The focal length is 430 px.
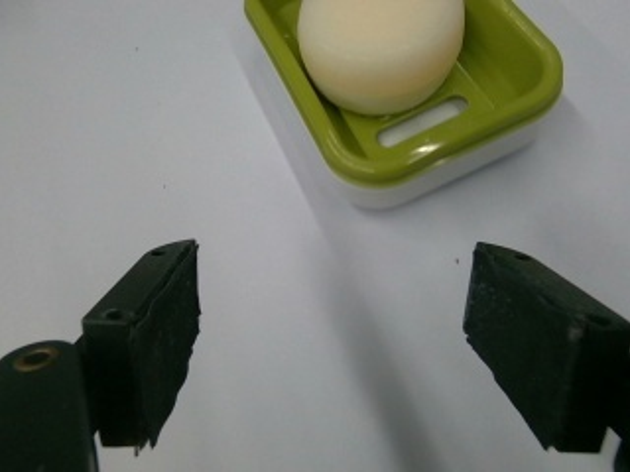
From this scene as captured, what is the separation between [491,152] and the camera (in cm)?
16.7

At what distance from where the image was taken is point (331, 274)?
0.581 feet

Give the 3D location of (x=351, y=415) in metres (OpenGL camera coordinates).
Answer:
(0.013, -0.066, -0.157)

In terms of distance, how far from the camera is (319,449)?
0.507ft

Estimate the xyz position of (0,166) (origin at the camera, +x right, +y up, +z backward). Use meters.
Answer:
(-0.174, 0.039, -0.226)

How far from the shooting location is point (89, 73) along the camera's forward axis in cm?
24.0

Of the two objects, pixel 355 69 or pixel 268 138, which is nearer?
pixel 355 69

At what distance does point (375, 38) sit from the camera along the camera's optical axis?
0.514ft

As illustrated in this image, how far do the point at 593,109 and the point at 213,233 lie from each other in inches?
6.74

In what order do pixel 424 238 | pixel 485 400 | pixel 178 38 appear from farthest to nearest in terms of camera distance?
pixel 178 38 → pixel 424 238 → pixel 485 400

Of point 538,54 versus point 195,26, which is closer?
point 538,54

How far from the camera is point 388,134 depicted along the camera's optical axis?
0.19 meters

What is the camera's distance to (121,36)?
0.810 feet

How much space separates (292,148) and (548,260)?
11.6cm

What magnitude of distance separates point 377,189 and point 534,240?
6.7 centimetres

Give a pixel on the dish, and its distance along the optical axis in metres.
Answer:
(524, 75), 0.169 metres

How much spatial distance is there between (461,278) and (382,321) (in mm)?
35

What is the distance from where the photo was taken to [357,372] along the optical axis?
6.38 inches
